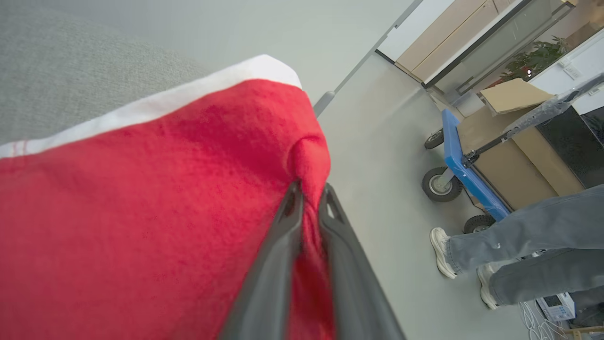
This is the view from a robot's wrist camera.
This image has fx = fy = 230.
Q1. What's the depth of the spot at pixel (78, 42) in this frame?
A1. I'd estimate 7.9 in.

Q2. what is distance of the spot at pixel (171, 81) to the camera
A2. That's 9.6 in.

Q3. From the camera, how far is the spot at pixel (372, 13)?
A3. 23.6 in or so.

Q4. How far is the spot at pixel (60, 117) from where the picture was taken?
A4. Maybe 6.1 in.

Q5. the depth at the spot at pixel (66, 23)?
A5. Close to 8.1 in.

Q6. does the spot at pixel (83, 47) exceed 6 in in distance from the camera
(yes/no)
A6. yes

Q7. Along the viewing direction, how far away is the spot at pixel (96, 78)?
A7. Somewhere near 7.4 in.

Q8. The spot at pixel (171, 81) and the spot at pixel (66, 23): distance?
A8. 4.0 in or so.

